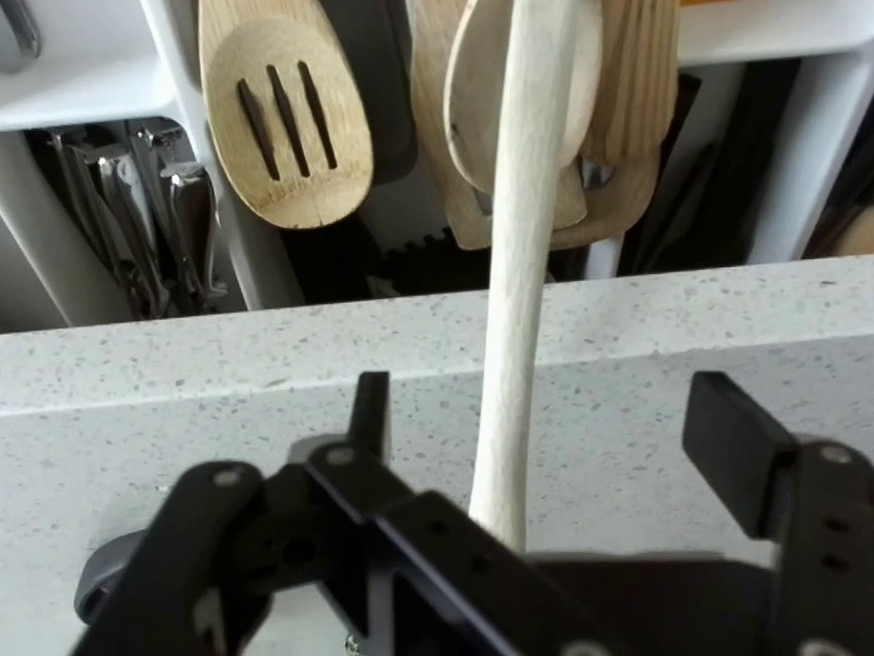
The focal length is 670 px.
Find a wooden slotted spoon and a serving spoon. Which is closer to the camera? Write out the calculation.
Wooden slotted spoon: at (289, 195), depth ≈ 26.5 cm
Serving spoon: at (516, 274), depth ≈ 19.0 cm
Compare the depths: 19.0 < 26.5
Closer to the camera: serving spoon
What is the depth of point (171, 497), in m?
0.107
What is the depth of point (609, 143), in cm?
26.4
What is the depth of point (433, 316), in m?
0.239
